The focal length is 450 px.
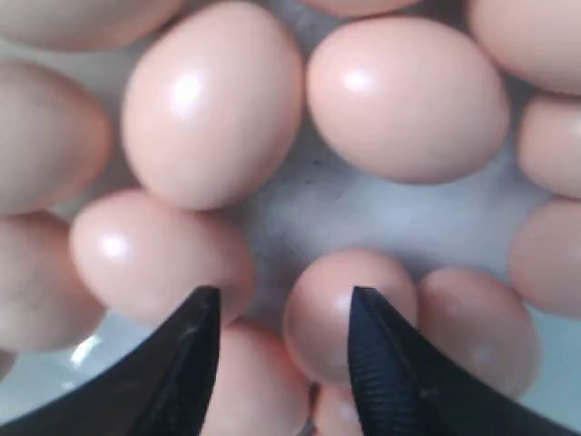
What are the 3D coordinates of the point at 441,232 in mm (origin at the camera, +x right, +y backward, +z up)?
(59, -174, -13)

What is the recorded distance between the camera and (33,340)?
0.132 meters

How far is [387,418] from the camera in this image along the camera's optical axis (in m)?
0.086

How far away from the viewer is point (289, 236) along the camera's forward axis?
176 mm

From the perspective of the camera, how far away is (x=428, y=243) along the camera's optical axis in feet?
0.581

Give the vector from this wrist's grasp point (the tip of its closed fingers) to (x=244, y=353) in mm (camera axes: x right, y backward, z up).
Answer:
(-14, -27, -19)

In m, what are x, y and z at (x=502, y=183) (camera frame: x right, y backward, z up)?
(0.077, -0.164, 0.006)

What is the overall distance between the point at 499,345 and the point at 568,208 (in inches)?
1.81

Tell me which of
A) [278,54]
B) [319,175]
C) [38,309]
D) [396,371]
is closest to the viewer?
[396,371]

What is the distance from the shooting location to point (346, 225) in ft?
0.569

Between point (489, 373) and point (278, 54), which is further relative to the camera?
point (489, 373)

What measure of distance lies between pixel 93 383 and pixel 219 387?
3.07 inches

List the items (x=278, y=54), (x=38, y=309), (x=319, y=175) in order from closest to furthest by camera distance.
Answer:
(x=278, y=54) → (x=38, y=309) → (x=319, y=175)

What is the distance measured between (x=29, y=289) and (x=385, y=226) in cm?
12.0

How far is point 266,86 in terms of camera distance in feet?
0.331

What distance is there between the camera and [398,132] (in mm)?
103

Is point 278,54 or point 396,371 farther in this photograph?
point 278,54

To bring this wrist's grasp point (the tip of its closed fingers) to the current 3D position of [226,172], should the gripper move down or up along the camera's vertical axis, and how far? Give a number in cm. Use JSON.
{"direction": "up", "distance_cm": 3.8}

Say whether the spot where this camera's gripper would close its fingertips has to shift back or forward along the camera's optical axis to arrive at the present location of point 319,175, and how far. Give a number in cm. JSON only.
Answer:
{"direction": "forward", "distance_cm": 4.3}

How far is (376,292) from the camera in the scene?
11.3cm

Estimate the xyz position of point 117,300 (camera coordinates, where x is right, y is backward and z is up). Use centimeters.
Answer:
(-4.6, -12.2, -2.7)

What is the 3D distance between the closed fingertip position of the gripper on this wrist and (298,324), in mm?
19

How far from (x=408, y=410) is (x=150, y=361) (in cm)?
4.4

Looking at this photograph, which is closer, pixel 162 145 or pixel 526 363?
pixel 162 145

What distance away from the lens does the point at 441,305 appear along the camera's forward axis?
14.4cm

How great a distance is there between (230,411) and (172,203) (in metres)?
0.072

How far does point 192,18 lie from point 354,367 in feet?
0.301
